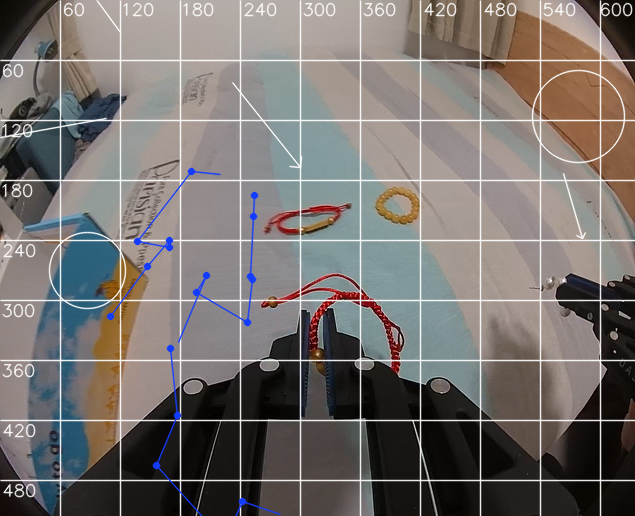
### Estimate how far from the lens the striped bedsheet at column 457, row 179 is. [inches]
Close to 13.5 inches.

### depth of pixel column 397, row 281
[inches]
The camera is 9.5 inches from pixel column 397, row 281.

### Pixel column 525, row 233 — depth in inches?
Around 11.0 inches.

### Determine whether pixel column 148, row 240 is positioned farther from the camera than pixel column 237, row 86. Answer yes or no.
no

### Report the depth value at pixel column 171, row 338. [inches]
Looks like 8.1 inches.

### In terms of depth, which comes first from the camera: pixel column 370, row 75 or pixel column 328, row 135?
The nearer one is pixel column 328, row 135.

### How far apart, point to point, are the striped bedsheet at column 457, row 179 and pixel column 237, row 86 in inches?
Looks like 26.9 inches.

